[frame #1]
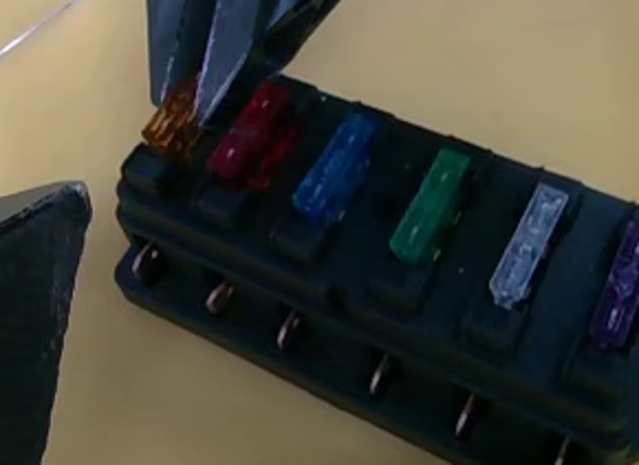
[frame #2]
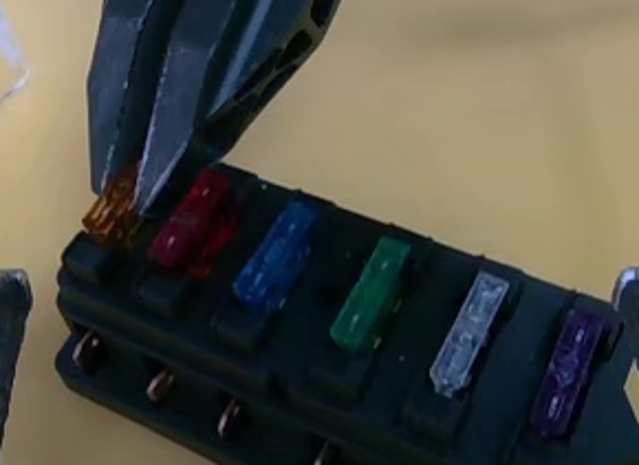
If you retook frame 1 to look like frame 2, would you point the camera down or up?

up

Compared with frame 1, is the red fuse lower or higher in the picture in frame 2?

lower

